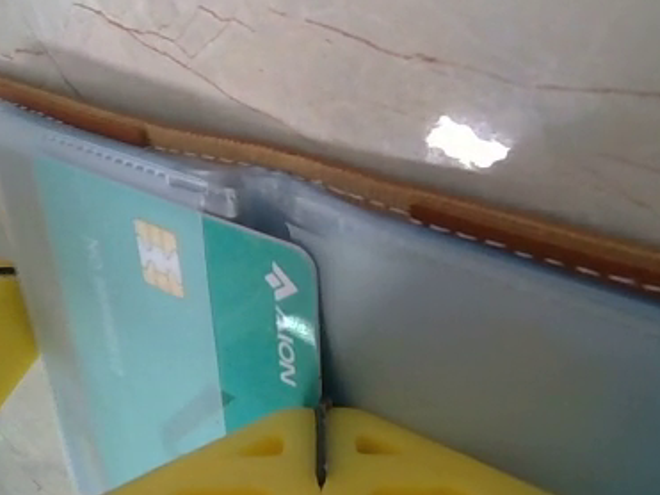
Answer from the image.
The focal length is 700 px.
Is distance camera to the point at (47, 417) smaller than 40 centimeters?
Yes
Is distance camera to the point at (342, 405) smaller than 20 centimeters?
Yes
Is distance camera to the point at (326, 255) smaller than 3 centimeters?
No
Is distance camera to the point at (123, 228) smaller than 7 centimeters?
No
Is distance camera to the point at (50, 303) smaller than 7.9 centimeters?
No
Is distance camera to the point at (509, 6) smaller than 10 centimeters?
Yes
